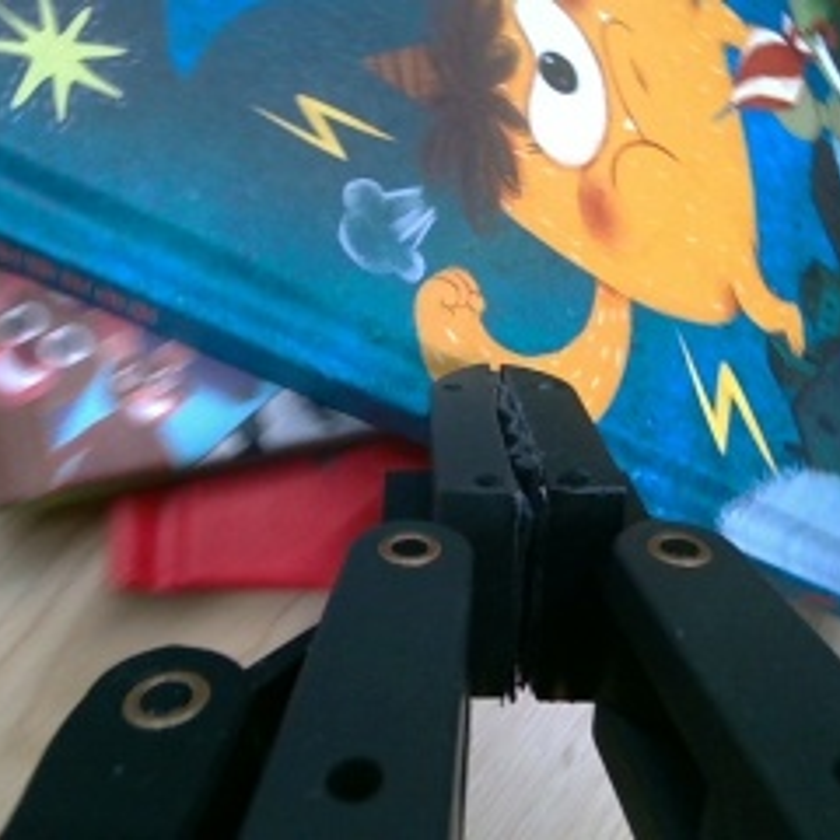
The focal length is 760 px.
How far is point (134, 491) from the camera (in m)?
0.10
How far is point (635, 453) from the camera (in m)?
0.12
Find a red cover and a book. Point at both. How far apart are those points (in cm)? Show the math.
Red cover: at (246, 530), depth ≈ 10.8 cm
Book: at (96, 411), depth ≈ 9.3 cm
Difference across the image ≈ 2.3 cm
Depth difference = 10.8 − 9.3 = 1.5 cm
Straight-line distance = √(difference across the image² + depth difference²) = √(2.3² + 1.5²) = 2.7 cm
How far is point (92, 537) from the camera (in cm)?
10.9
